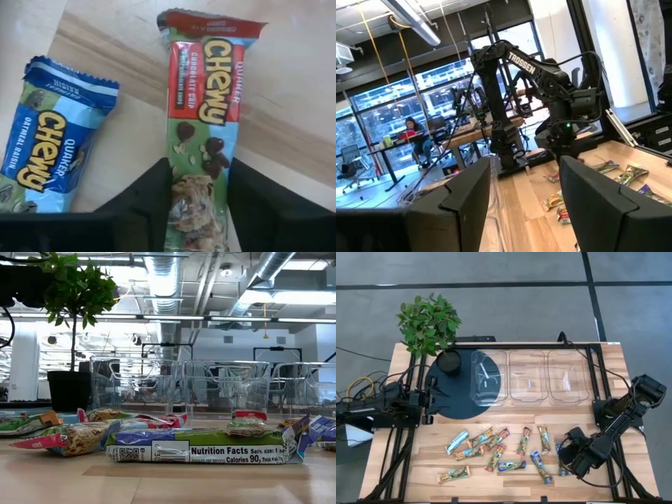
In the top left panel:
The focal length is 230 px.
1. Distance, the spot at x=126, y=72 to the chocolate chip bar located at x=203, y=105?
roughly 1.6in
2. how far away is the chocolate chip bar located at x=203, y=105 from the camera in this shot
roughly 3.5in
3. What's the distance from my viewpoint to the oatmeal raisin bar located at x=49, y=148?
roughly 3.7in
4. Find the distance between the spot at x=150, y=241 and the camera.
roughly 2.4in
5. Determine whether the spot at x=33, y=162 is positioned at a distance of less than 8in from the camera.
yes
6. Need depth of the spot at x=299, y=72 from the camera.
roughly 4.1in
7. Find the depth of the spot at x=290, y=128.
roughly 4.2in
